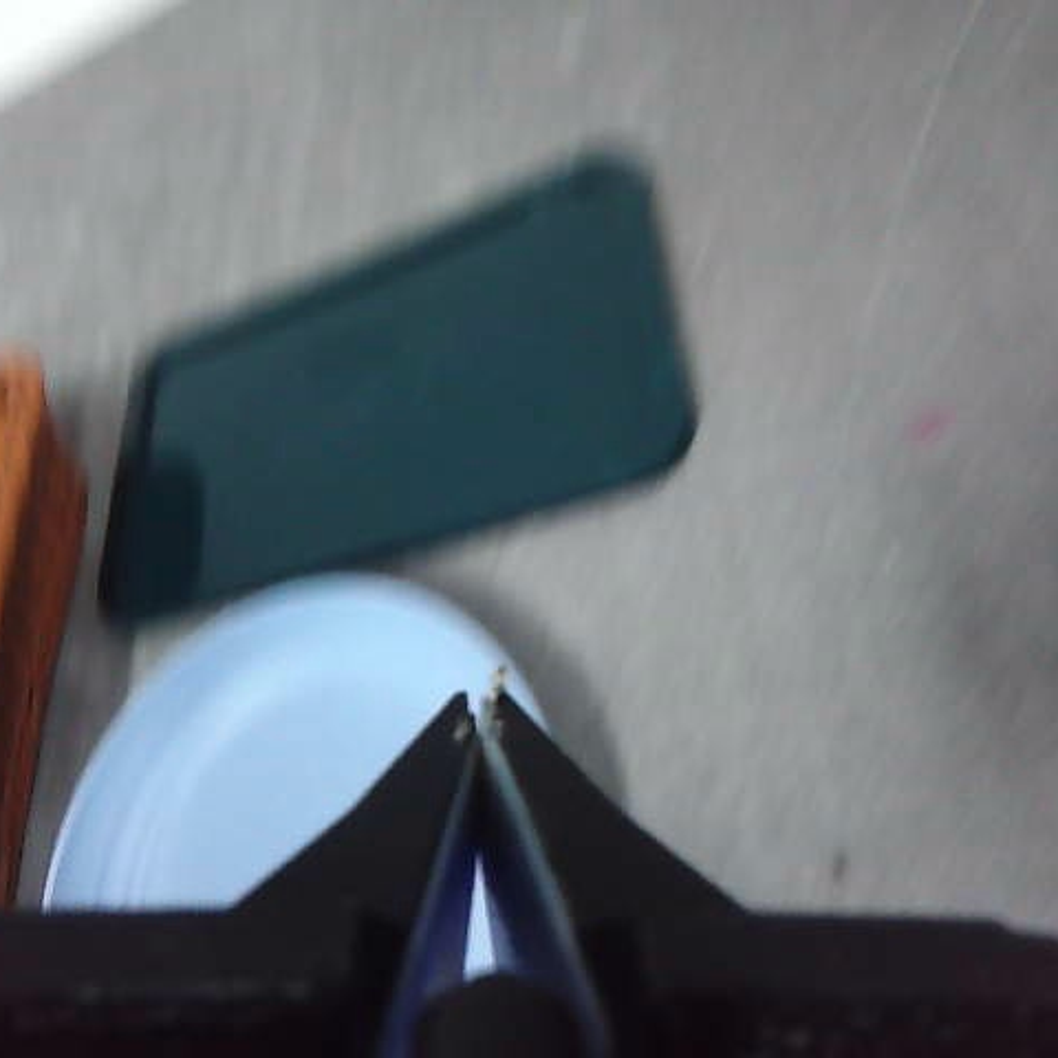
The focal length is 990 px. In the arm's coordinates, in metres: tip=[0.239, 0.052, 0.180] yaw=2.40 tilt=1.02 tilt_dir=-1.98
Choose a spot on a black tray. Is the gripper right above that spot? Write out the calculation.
Black tray: at (411, 408)
Going straight down, the gripper lands at: (793, 970)
Error right in the picture ≈ -0.112 m
Error up in the picture ≈ 0.209 m
Picture right, in the arm's axes = (cos(yaw), sin(yaw)) = (cos(2.40), sin(2.40)) = (-0.737, 0.675)
Picture up, in the arm's axes = (-sin(yaw), cos(yaw)) = (-0.675, -0.737)
Move = error right × picture right + error up × picture up = -0.112 × (-0.737, 0.675) + 0.209 × (-0.675, -0.737) = (-0.059, -0.230) m
Goal = tip + move = (0.239, 0.052) + (-0.059, -0.230) = (0.180, -0.178) m
Distance to move = √((-0.059)² + (-0.230)²) = 0.237 m
Lined up (within 0.02 m)? 0.237 ≥ 0.02, so no
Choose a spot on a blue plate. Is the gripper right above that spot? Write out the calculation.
Blue plate: at (267, 741)
Going straight down, the gripper lands at: (793, 970)
Error right in the picture ≈ -0.177 m
Error up in the picture ≈ 0.088 m
Picture right, in the arm's axes = (cos(yaw), sin(yaw)) = (cos(2.40), sin(2.40)) = (-0.737, 0.675)
Picture up, in the arm's axes = (-sin(yaw), cos(yaw)) = (-0.675, -0.737)
Move = error right × picture right + error up × picture up = -0.177 × (-0.737, 0.675) + 0.088 × (-0.675, -0.737) = (0.071, -0.184) m
Goal = tip + move = (0.239, 0.052) + (0.071, -0.184) = (0.310, -0.132) m
Distance to move = √(0.071² + (-0.184)²) = 0.197 m
Lined up (within 0.02 m)? 0.197 ≥ 0.02, so no
